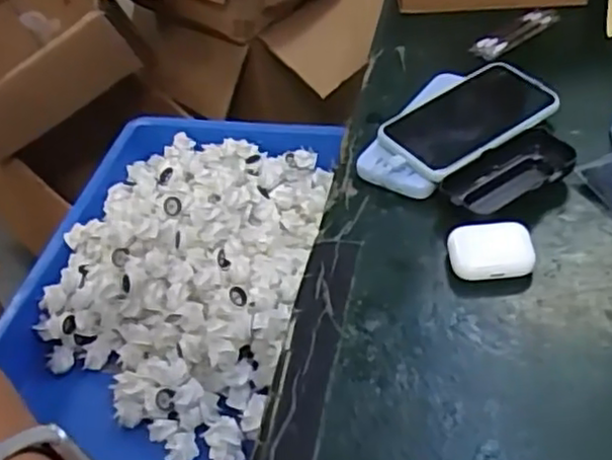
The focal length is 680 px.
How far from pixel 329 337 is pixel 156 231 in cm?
36.8

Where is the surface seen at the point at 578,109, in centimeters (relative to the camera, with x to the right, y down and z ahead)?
(24.5, -10.8, 60.4)

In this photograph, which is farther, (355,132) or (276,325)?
(276,325)

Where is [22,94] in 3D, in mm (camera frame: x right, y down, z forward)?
(-530, -253, 1292)

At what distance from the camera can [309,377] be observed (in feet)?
1.485

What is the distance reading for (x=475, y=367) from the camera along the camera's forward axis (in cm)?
44.2

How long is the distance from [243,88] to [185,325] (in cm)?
83.1

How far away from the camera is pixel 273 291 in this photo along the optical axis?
0.736m

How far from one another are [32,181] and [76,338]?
2.000 feet

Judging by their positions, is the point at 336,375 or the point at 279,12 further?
the point at 279,12

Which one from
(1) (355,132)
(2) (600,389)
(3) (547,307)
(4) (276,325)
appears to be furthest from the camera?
(4) (276,325)

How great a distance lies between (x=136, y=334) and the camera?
764 mm

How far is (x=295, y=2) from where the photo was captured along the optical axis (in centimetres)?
138.8

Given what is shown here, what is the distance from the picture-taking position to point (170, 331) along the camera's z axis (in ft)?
2.449

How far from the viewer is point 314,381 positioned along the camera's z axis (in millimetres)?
450

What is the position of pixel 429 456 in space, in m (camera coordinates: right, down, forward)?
(0.073, 0.133, 0.403)

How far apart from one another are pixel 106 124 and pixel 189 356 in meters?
0.940

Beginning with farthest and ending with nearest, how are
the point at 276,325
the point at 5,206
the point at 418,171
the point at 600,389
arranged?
the point at 5,206 > the point at 276,325 > the point at 418,171 > the point at 600,389

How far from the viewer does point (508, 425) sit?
41.2 centimetres

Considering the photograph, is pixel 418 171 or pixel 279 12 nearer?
pixel 418 171

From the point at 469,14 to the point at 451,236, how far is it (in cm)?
35.6

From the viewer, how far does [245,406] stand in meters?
0.718

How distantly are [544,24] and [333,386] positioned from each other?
46.4cm
